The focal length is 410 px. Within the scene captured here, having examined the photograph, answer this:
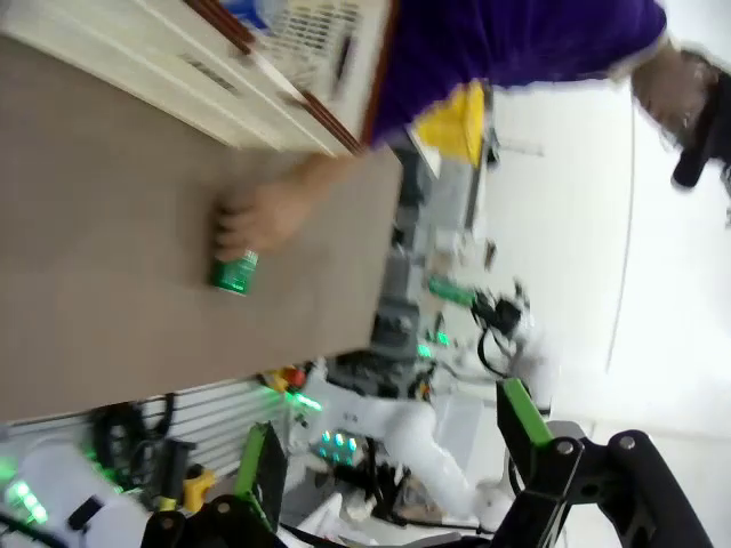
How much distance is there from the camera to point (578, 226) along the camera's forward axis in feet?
13.457

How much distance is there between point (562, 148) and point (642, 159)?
0.974 m

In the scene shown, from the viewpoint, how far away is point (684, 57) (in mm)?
561

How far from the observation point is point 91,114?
331 millimetres

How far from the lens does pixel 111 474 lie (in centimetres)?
49.4

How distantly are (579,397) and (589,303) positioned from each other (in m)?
1.030

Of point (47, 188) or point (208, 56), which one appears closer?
point (208, 56)

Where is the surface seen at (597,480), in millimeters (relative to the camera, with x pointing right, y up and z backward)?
(59, -50, -84)

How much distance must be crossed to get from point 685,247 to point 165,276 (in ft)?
15.995

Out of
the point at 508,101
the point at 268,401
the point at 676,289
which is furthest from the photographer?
the point at 508,101

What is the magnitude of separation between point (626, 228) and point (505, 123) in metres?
1.844

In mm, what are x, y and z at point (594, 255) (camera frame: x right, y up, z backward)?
(2486, 277, -4018)

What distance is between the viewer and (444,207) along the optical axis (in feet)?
13.108

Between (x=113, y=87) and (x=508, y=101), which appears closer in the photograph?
(x=113, y=87)

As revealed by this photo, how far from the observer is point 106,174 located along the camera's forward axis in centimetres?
37.0

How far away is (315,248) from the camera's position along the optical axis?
2.820ft

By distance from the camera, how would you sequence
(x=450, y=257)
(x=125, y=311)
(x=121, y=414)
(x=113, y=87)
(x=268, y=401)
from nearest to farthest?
(x=113, y=87) → (x=125, y=311) → (x=121, y=414) → (x=268, y=401) → (x=450, y=257)

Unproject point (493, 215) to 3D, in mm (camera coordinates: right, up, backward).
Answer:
(1442, 734, -4455)

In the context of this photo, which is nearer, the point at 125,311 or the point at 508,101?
the point at 125,311

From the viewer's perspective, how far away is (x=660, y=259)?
3688 mm

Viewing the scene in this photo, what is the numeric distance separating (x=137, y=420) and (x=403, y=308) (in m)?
2.436

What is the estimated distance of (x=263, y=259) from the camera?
68.9 cm

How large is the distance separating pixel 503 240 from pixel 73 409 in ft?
14.736
